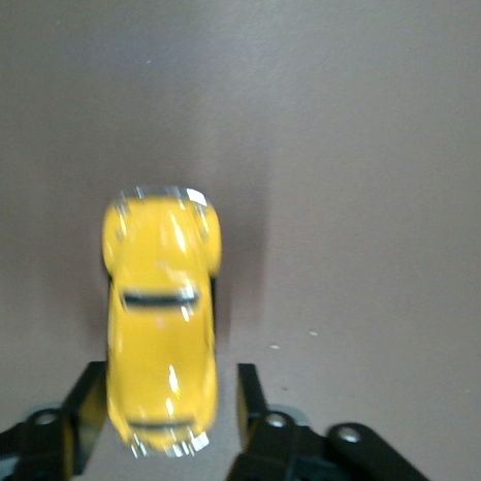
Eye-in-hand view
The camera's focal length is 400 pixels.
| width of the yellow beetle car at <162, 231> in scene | 0.037 m |
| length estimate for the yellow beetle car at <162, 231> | 0.102 m |
